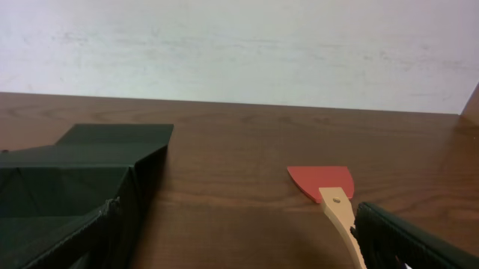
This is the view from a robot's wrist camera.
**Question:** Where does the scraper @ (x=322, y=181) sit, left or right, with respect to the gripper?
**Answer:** Right

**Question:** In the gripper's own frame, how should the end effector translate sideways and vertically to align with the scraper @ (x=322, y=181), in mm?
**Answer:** 121 mm right, then 138 mm down

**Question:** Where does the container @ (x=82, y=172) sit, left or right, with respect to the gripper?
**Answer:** Left

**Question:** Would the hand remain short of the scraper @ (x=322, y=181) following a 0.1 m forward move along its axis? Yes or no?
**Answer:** Yes

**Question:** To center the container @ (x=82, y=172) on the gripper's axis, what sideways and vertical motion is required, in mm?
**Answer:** 169 mm left, then 76 mm down

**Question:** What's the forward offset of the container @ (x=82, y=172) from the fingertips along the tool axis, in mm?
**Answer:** 148 mm

